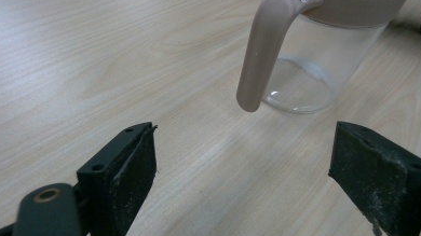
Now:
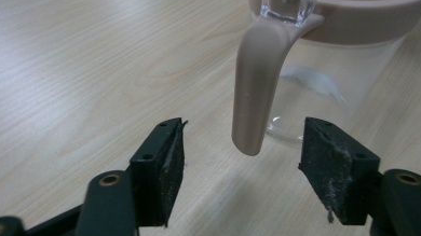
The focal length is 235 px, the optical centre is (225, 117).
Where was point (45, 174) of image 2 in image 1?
[70, 111]
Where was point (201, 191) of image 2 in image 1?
[204, 139]
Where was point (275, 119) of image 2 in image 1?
[273, 92]
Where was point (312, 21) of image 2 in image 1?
[314, 0]
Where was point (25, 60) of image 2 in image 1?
[48, 15]
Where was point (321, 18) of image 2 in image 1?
[320, 0]
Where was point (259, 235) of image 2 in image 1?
[250, 176]
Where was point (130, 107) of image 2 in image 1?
[145, 66]
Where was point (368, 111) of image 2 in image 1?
[351, 96]
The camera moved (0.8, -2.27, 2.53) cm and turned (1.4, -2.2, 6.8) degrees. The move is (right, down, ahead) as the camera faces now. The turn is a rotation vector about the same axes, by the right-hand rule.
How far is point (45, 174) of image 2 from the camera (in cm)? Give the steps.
Same point in image 1: (70, 111)
Lens distortion: small
With the camera's turn undone = (70, 111) rotated by (-1.4, 2.2, -6.8) degrees = (83, 134)
Parallax in y = 134 - 174 = -40 px
Pixels from centre = 134 - 117 = 17 px
Depth = (focal length · move down - pixels from centre · move ahead) / parallax = (235 · (-2.27) - 17 · 2.53) / (-40) = (-533.45 - 43.01) / (-40) = -576.46 / (-40) = 14.4 cm
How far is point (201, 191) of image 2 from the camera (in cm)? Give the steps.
Same point in image 1: (204, 139)
Lens distortion: small
With the camera's turn undone = (204, 139) rotated by (-1.4, 2.2, -6.8) degrees = (216, 147)
Parallax in y = 147 - 191 = -44 px
Pixels from centre = 147 - 117 = 30 px
Depth = (focal length · move down - pixels from centre · move ahead) / parallax = (235 · (-2.27) - 30 · 2.53) / (-44) = (-533.45 - 75.9) / (-44) = -609.35 / (-44) = 13.8 cm
